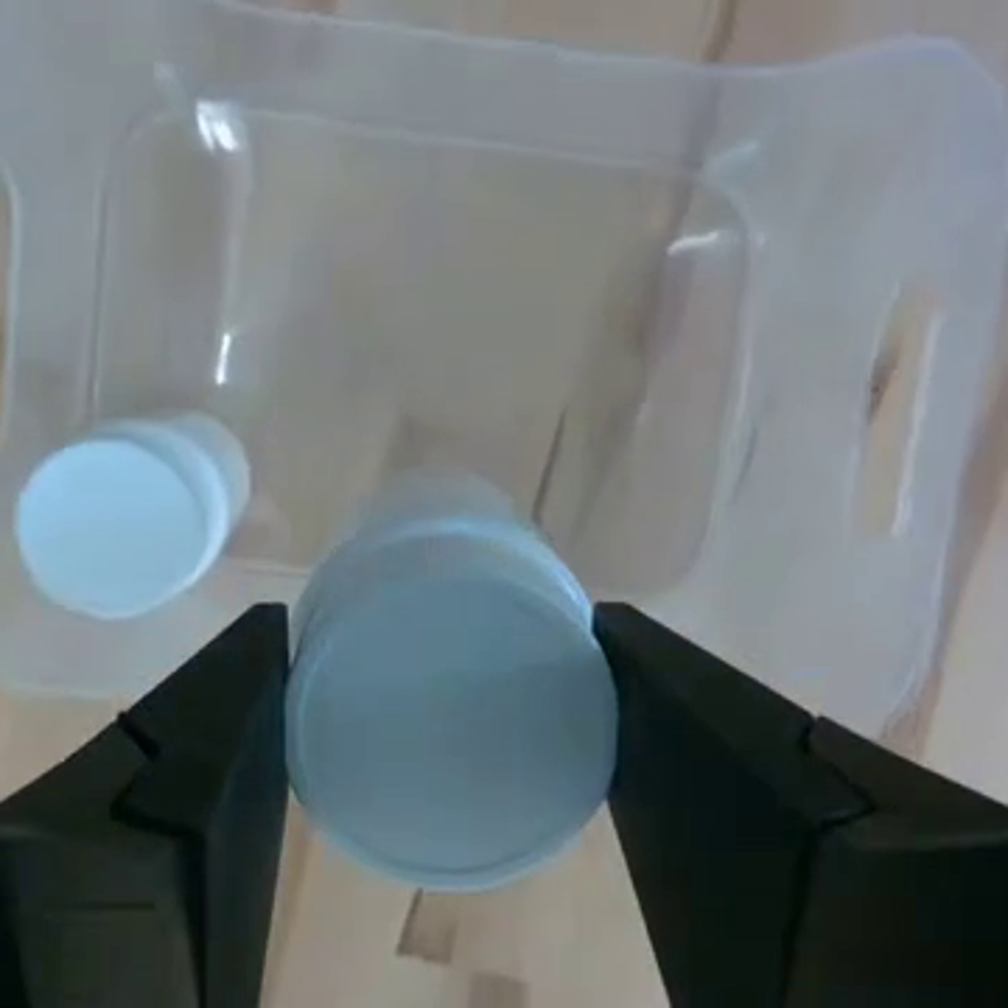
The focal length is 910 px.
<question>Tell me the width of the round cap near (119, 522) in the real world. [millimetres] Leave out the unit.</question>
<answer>35</answer>
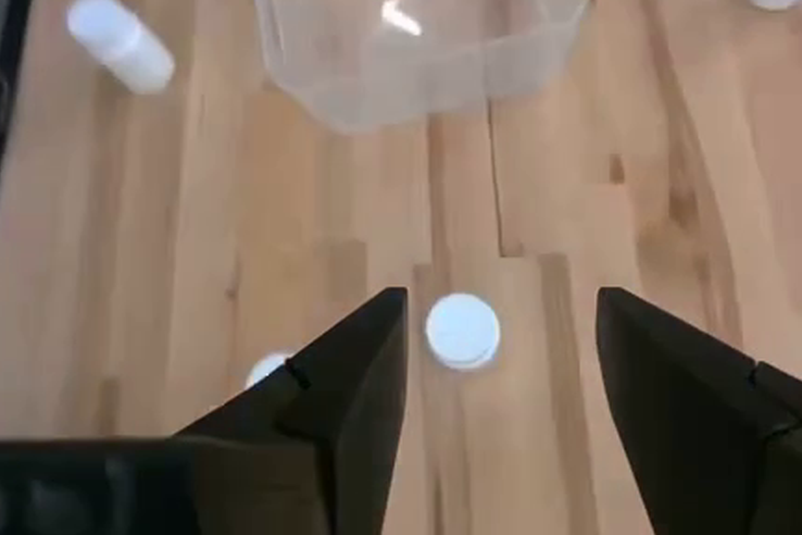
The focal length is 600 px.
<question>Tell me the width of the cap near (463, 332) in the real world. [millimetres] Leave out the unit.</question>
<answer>38</answer>
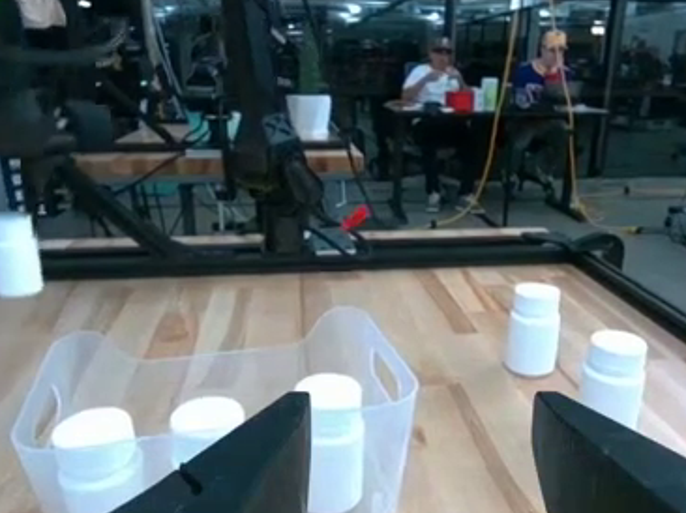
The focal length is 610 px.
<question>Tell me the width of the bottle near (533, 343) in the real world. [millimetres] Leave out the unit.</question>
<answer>39</answer>
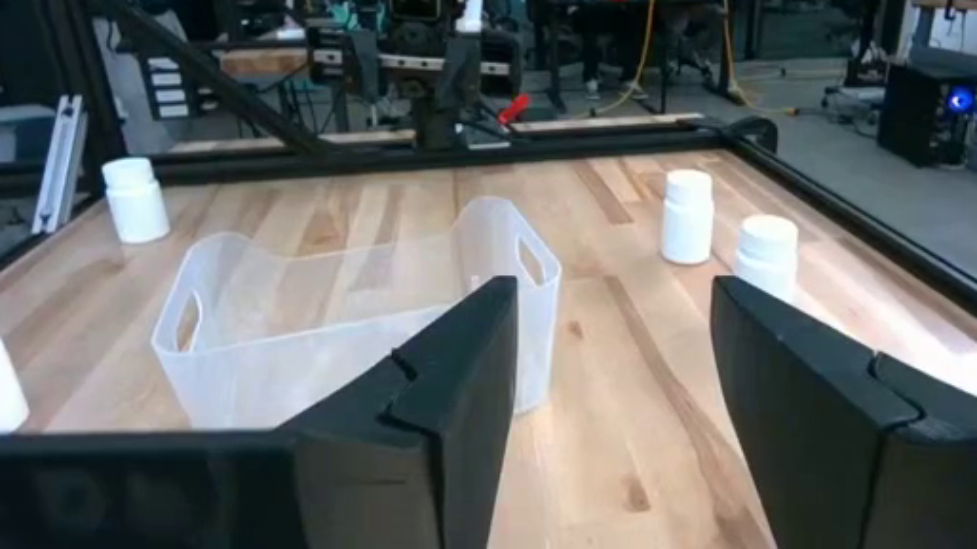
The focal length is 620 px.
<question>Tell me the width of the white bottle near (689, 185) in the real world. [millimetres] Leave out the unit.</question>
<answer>40</answer>
